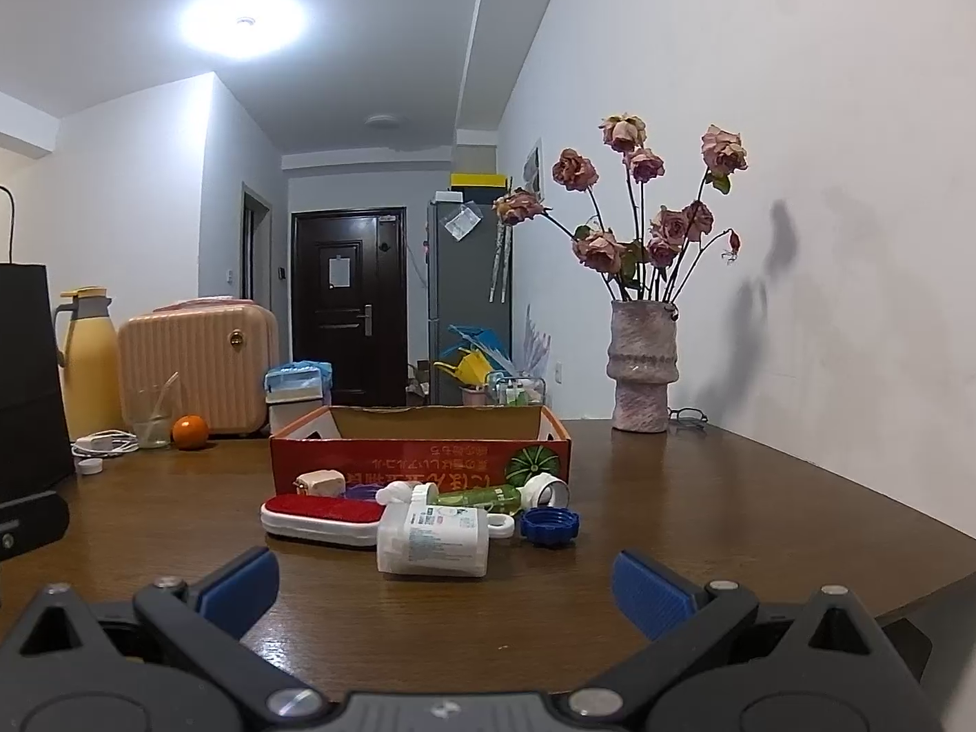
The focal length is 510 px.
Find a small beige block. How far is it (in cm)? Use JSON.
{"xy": [320, 484], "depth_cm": 49.6}
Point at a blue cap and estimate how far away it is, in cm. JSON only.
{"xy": [550, 527], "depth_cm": 42.7}
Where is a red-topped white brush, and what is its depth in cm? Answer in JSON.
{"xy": [319, 518], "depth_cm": 43.2}
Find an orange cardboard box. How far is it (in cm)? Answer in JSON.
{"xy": [419, 455], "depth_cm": 52.6}
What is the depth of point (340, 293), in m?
4.98
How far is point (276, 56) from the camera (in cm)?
245.2
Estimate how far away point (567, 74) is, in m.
1.75
